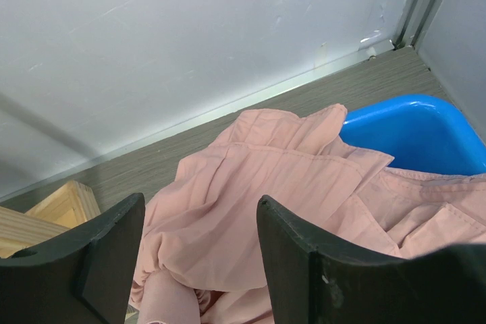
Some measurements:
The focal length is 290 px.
the blue bin near <420, 128> left-right offset relative to the gripper	right 0.233 m
jaw tips to the blue bin near <420, 128> forward along the tool axis	0.144 m
